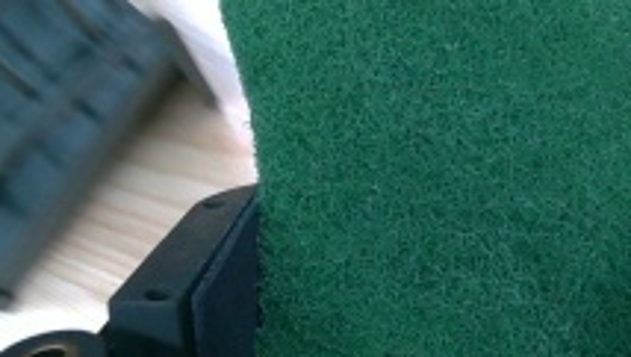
The z-distance from the camera to the spot at pixel 570,337 is 3.0 inches.
In camera coordinates, the spot at pixel 405,281 has a depth of 3.2 inches.
Between the spot at pixel 134,125 and the spot at pixel 381,302, the nearer to the camera turns out to be the spot at pixel 381,302.
From the viewpoint of this photo, the spot at pixel 361,122 is 3.2 inches away.
The distance of the spot at pixel 381,302 from the spot at pixel 134,125 is about 6.5 inches.
